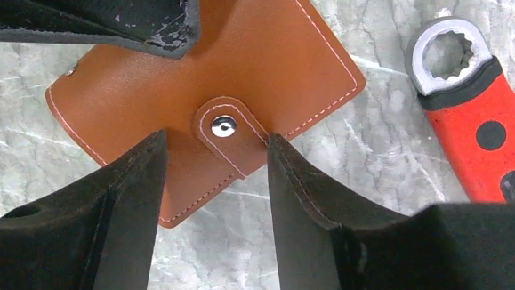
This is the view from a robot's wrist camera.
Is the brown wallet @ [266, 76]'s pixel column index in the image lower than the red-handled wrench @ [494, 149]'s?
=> yes
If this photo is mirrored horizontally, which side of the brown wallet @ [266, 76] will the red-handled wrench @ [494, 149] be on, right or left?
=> left
